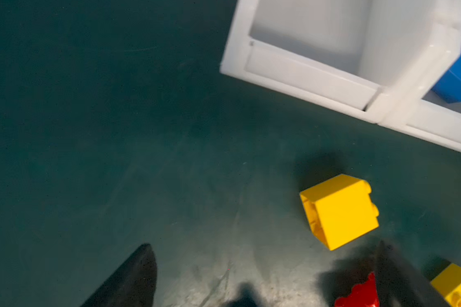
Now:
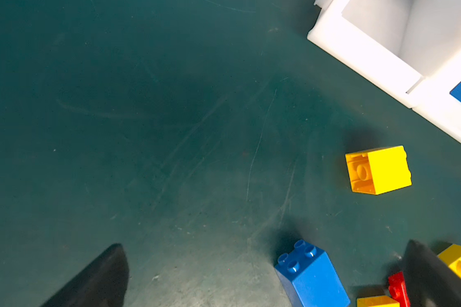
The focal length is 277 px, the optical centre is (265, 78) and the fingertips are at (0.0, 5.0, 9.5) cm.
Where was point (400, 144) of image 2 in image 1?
[362, 173]
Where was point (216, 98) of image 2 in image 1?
[124, 168]
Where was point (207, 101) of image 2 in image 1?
[113, 175]
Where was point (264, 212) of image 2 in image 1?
[208, 280]
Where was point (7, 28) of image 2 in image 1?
out of view
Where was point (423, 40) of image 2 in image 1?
[383, 32]
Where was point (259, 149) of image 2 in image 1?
[188, 215]
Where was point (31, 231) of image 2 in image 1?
out of view
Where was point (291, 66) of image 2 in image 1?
[216, 102]
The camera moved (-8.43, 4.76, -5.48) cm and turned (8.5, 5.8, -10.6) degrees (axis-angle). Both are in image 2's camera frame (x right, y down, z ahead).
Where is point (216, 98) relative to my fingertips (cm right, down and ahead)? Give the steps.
In image 1: (124, 168)
Lens distortion: small
Corrected for the turn = (124, 168) rotated by (-8.5, -5.8, 10.6) degrees = (57, 189)
Shift in x = 57 − 216 = -159 px
Pixels from centre = 57 − 265 = -208 px
Depth = (focal length × move right − pixels from centre × move ahead) ÷ shift = (277 × (-8.43) − (-208) × (-5.48)) ÷ (-159) = (-2335.11 − 1139.84) ÷ (-159) = -3474.95 ÷ (-159) = 21.9 cm
Right of the camera ≈ -3.9 cm
Down from the camera ≈ 1.4 cm
From the fingertips = (right, down, depth) − fingertips = (-3.9, 1.4, 21.9) − (0.0, 5.0, 9.5) = (-3.9, -3.6, 12.4) cm
Between the fingers? no
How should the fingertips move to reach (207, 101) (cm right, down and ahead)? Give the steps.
In image 1: (113, 175)
Lens distortion: small
Corrected for the turn = (113, 175) rotated by (-8.5, -5.8, 10.6) degrees = (41, 195)
Shift in x = 41 − 207 = -166 px
Pixels from centre = 41 − 265 = -224 px
Depth = (focal length × move right − pixels from centre × move ahead) ÷ shift = (277 × (-8.43) − (-224) × (-5.48)) ÷ (-166) = (-2335.11 − 1227.52) ÷ (-166) = -3562.63 ÷ (-166) = 21.5 cm
Right of the camera ≈ -4.5 cm
Down from the camera ≈ 1.6 cm
From the fingertips = (right, down, depth) − fingertips = (-4.5, 1.6, 21.5) − (0.0, 5.0, 9.5) = (-4.5, -3.4, 12.0) cm
Between the fingers? no
